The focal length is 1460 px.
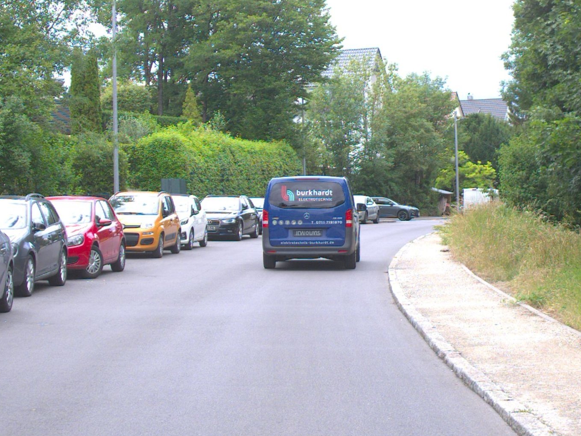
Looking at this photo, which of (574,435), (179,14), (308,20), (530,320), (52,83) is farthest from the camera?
(179,14)

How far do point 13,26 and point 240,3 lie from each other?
36.5m

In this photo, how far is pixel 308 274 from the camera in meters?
27.5

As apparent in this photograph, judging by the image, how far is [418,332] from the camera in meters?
16.4

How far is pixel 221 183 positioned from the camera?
2246 inches

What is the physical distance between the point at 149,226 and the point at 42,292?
1261cm

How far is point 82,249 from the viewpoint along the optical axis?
995 inches

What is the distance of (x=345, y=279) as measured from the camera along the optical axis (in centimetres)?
2610

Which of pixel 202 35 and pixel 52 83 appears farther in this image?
pixel 202 35

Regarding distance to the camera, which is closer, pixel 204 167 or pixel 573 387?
pixel 573 387

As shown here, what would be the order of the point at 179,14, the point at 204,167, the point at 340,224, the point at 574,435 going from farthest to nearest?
the point at 179,14 > the point at 204,167 > the point at 340,224 > the point at 574,435

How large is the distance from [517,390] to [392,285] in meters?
13.5

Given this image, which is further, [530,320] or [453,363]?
[530,320]

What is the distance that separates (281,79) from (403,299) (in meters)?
53.1

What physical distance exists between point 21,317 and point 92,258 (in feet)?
25.1

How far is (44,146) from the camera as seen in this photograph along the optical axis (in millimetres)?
38965

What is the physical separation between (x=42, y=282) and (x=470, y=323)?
7.31 meters

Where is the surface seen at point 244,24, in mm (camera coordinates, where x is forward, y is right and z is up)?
(71203, -2237, 9379)

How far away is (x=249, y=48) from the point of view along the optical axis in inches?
2803

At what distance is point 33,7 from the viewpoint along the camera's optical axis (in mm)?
37921

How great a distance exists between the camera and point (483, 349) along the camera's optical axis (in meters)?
14.1

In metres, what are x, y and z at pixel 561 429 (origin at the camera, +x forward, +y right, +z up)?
(9.27, 1.72, -1.33)

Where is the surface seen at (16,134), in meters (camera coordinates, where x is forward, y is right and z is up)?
(31.15, -5.83, 1.76)
